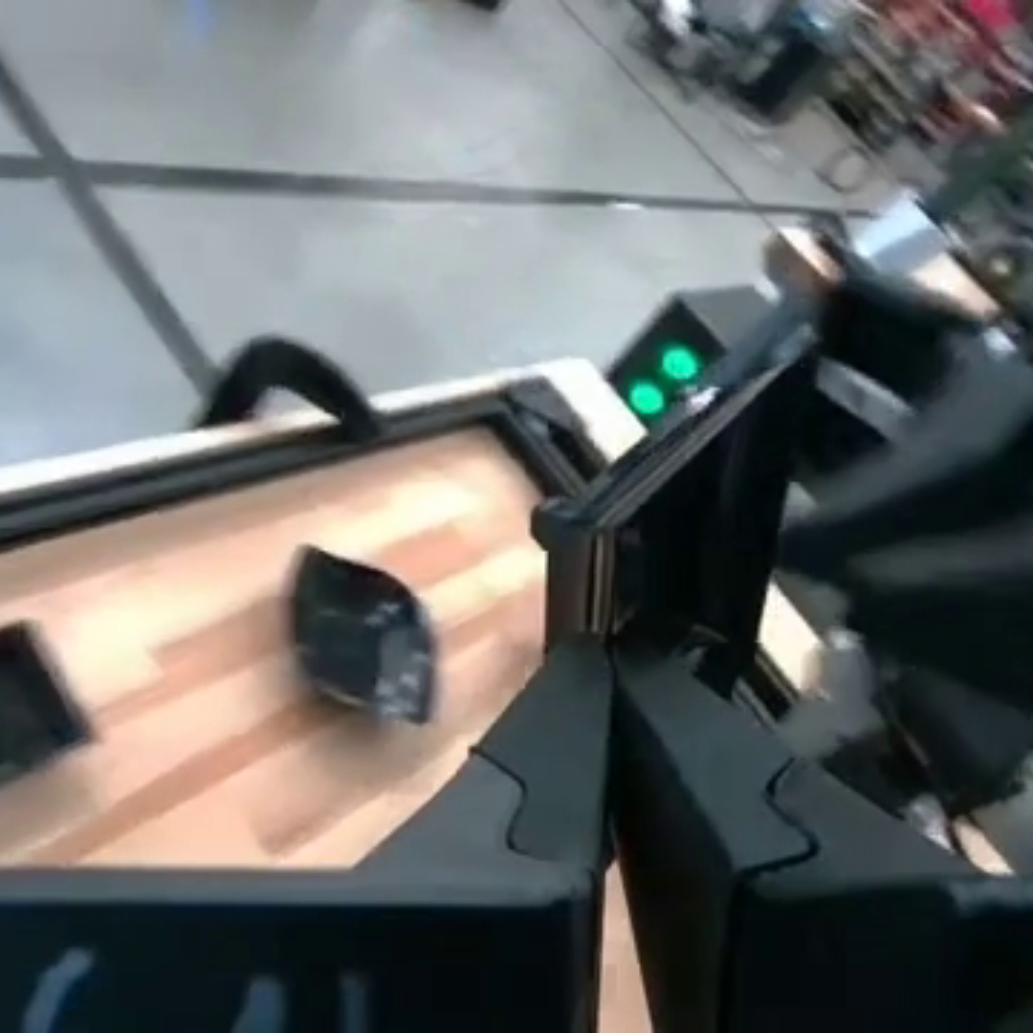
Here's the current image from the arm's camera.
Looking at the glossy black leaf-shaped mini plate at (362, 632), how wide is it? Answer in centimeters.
7.9
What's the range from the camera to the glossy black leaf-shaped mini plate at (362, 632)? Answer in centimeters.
48.9
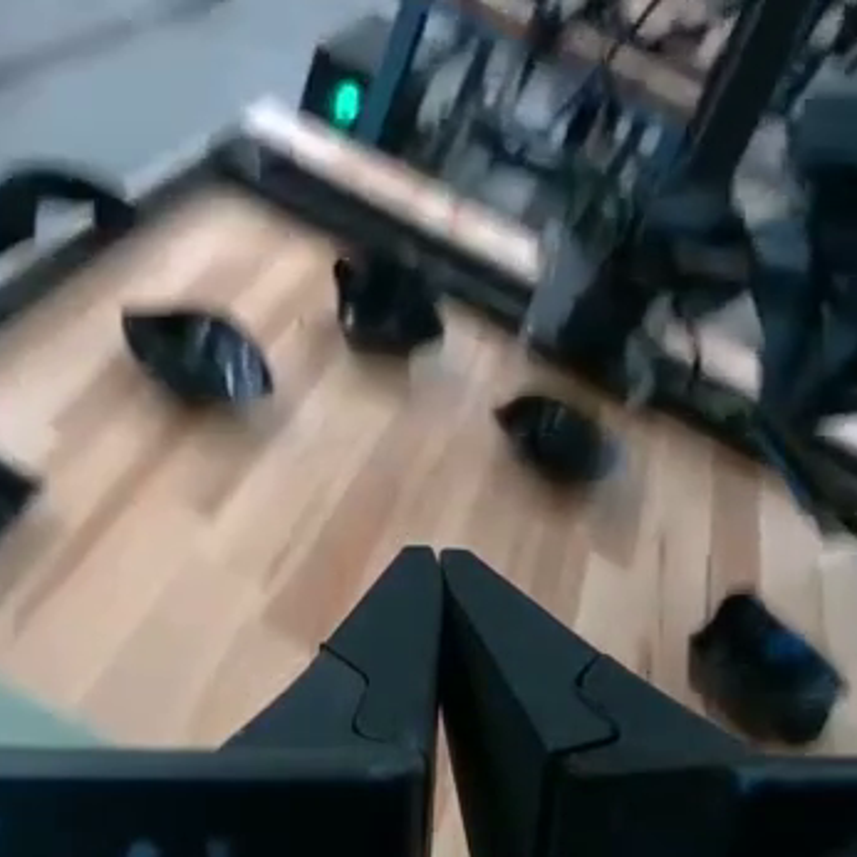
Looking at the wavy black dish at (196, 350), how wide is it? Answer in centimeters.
8.3
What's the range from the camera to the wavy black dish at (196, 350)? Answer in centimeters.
53.1
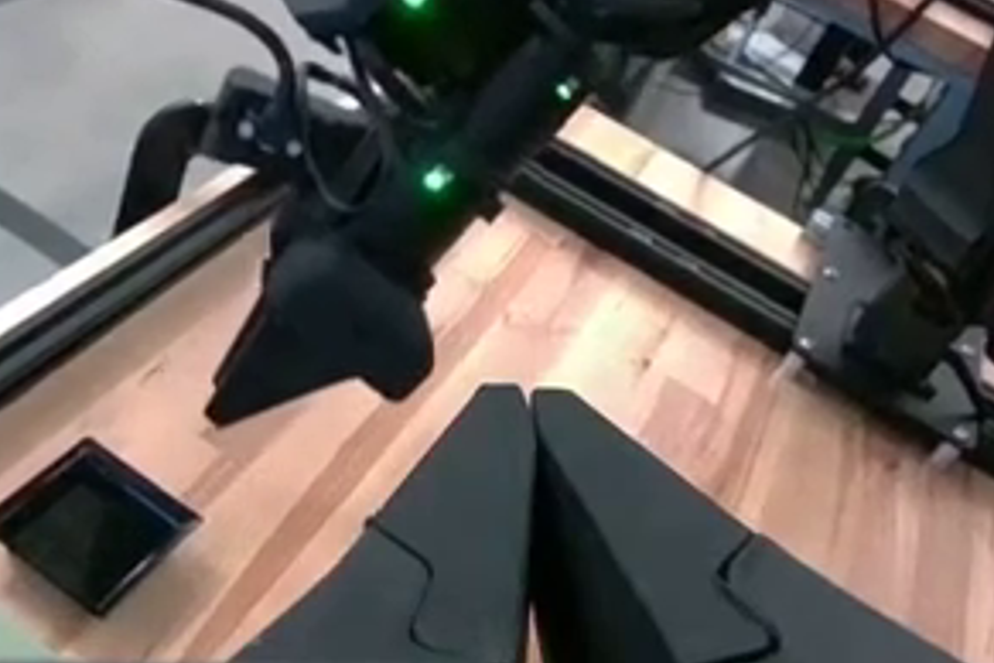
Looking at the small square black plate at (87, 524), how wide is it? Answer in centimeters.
5.5
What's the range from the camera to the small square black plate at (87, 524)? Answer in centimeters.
43.9
